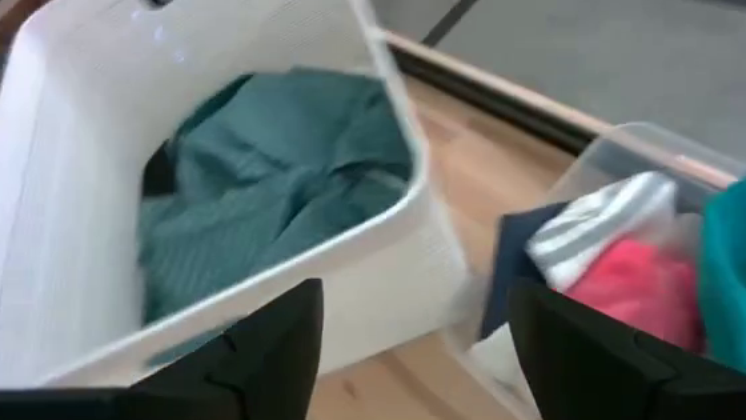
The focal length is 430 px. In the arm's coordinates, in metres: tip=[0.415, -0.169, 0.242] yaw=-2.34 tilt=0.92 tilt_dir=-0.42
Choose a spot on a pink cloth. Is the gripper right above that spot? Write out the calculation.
Pink cloth: pixel (636, 284)
Spot straight below the gripper: (544, 404)
Offset right in the picture: about 0.067 m
Offset up in the picture: about 0.050 m
Picture right, in the arm's axes = (cos(yaw), sin(yaw)) = (cos(-2.34), sin(-2.34)) = (-0.696, -0.718)
Picture up, in the arm's axes = (-sin(yaw), cos(yaw)) = (0.718, -0.696)
Move = offset right * picture right + offset up * picture up = 0.067 * (-0.696, -0.718) + 0.050 * (0.718, -0.696) = (-0.011, -0.083) m
New position = tip + move = (0.415, -0.169) + (-0.011, -0.083) = (0.404, -0.252) m
Length of the move = sqrt((-0.011)^2 + (-0.083)^2) = 0.084 m
Lined up (within 0.02 m)? 0.084 >= 0.02, so no
